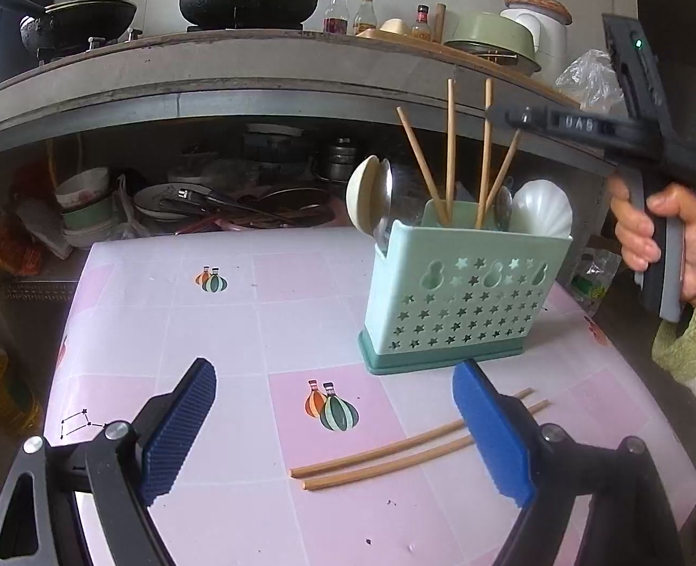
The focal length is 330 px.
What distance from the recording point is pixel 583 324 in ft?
1.238

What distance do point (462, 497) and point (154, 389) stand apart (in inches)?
10.01

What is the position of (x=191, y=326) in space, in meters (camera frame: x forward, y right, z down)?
(0.302, -0.155, 0.044)

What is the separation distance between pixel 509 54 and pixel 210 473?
0.603 m

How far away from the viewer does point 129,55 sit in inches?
10.61

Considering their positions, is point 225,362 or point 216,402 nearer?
point 216,402

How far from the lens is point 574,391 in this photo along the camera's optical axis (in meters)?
0.282

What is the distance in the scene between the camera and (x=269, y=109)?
0.398 m

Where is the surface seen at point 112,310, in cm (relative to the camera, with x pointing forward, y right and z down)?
(29.3, -25.6, 3.1)

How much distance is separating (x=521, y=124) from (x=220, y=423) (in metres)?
0.319

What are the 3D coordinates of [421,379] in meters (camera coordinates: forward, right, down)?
(0.288, 0.067, 0.088)

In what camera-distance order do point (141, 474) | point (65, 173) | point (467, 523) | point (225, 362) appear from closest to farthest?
1. point (141, 474)
2. point (467, 523)
3. point (225, 362)
4. point (65, 173)

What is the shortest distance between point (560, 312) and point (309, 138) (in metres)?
0.721

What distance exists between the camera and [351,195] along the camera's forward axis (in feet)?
0.755

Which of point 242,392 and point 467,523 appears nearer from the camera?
point 467,523

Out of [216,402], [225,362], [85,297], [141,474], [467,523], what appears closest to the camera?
[141,474]

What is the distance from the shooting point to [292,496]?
0.184 m

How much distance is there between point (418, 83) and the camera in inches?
14.53

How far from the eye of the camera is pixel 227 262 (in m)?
0.404

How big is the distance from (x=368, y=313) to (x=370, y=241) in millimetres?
217

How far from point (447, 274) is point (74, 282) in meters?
0.676

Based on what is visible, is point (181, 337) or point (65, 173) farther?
point (65, 173)

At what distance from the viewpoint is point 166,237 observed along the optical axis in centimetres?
43.8
